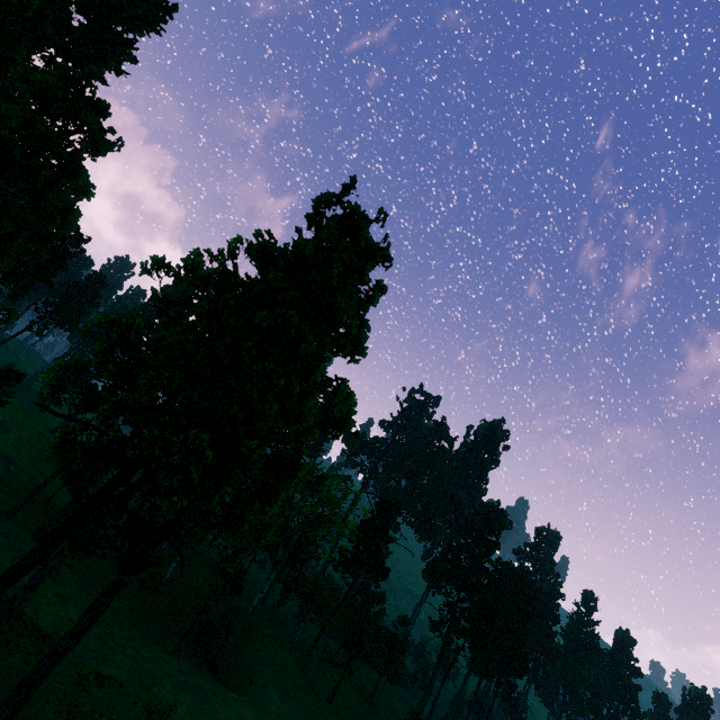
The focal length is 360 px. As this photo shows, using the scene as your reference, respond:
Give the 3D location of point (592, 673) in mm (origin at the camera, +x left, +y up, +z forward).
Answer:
(-49165, -66307, 76188)

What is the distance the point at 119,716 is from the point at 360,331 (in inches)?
1201

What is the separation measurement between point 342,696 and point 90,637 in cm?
3590

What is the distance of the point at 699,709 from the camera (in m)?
79.4

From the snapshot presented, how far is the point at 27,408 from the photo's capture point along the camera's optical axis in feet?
206

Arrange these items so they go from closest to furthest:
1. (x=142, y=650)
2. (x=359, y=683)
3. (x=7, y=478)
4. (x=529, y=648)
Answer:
(x=142, y=650) < (x=7, y=478) < (x=359, y=683) < (x=529, y=648)

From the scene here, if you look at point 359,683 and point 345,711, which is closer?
point 345,711

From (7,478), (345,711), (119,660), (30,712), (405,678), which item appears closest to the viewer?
(30,712)

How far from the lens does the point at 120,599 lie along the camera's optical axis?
38156 millimetres

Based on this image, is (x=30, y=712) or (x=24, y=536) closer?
(x=30, y=712)

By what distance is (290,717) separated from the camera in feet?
128

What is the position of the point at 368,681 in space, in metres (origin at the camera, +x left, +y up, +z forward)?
(-1.34, -51.16, 57.34)

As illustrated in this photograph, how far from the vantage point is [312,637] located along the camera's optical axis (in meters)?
60.6

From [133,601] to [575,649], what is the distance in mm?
85053

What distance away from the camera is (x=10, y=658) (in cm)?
2223

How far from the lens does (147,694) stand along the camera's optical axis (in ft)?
90.2

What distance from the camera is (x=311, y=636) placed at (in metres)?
60.8

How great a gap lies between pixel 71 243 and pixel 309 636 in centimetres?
7234

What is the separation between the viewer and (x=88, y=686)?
24.6m

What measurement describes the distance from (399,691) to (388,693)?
7588 mm

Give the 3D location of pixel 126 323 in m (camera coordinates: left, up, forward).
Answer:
(7.23, 1.13, 11.16)

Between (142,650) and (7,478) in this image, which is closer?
(142,650)

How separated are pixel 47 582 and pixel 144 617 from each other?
11.2 metres
